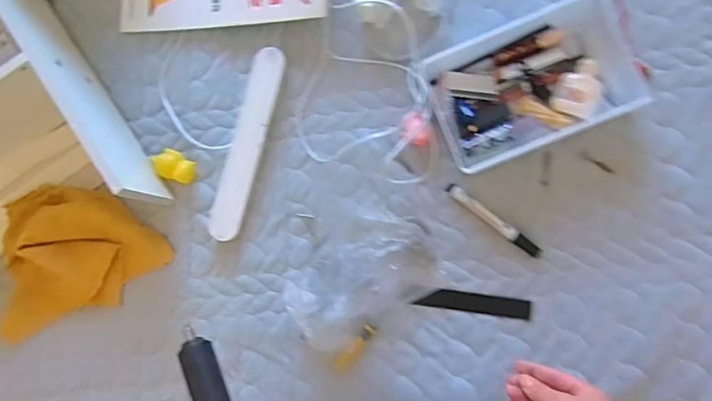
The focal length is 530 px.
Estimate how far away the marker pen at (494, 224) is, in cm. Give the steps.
Edges: (446, 186), (539, 255)
True span parallel to the image plane: about 14.1 cm
Span in pixels = sqrt((539 - 446)^2 + (255 - 186)^2) = 116 px
Depth = focal length * true span / span in pixels = 530 * 14.1 / 116 = 64.4 cm
